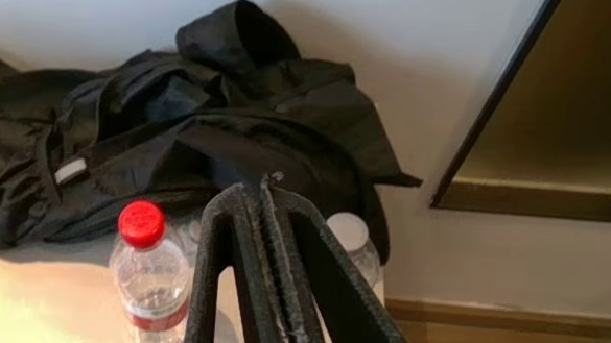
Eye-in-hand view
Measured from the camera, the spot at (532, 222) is 1.160 metres away.
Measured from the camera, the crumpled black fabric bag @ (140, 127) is 0.666 metres away.
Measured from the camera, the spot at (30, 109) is 0.694 metres away.
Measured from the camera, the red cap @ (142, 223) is 0.463 metres away.
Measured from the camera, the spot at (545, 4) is 0.739 metres away.
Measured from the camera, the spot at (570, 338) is 1.544 metres away.
